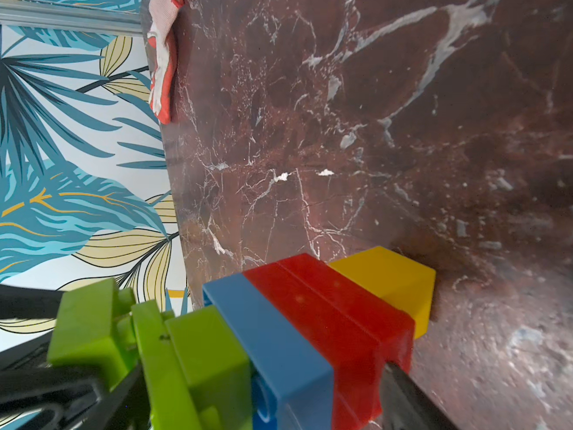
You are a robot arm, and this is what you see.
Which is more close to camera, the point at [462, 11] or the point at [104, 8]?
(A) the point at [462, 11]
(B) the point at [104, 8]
A
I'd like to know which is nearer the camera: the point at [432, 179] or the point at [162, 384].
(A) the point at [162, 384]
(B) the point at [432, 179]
A
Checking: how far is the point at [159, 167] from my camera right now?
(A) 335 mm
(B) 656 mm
B
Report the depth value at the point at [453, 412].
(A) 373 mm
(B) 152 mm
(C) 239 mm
B
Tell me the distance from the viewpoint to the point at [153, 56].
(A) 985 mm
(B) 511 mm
B
